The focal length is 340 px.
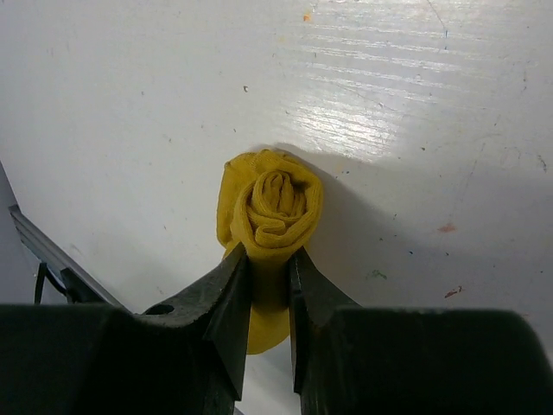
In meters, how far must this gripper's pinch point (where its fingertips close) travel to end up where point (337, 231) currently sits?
0.031

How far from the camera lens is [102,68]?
8.92 inches

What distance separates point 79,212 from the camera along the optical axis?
1.220 ft

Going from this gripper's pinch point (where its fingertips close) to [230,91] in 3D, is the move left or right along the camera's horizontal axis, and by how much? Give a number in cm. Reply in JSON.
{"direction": "left", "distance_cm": 2.0}

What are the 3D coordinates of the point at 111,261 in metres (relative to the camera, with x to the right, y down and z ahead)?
(-0.187, 0.061, 0.367)

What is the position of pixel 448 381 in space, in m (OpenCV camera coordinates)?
(0.014, 0.015, 0.029)

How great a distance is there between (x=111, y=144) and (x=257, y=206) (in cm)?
18.0

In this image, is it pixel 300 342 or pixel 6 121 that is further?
pixel 6 121

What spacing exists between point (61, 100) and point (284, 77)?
0.244m

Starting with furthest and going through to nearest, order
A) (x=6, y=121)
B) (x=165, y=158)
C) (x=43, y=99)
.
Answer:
1. (x=6, y=121)
2. (x=43, y=99)
3. (x=165, y=158)

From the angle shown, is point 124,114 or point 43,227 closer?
point 124,114

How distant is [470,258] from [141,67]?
0.651ft

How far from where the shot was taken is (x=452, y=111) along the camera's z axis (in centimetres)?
10.7

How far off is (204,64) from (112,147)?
13.5cm

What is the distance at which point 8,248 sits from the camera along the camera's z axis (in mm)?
603

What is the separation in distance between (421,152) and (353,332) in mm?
100

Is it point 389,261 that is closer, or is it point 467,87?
point 467,87

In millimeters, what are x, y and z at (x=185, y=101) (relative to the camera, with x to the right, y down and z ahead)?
(-54, -57, 186)

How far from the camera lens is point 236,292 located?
8.8 centimetres

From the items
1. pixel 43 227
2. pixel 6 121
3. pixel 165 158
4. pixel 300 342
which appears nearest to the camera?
pixel 300 342

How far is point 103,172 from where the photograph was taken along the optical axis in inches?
11.45

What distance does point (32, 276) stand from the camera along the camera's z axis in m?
0.654

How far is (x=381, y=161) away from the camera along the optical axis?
5.06 inches

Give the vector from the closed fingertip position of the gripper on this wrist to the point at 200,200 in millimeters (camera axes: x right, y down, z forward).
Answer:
(-46, -22, 64)

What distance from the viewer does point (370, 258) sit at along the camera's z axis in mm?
149

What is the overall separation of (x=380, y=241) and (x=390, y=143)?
1.67 inches

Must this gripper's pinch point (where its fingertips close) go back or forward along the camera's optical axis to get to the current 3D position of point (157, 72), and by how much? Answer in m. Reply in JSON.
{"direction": "forward", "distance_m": 0.042}
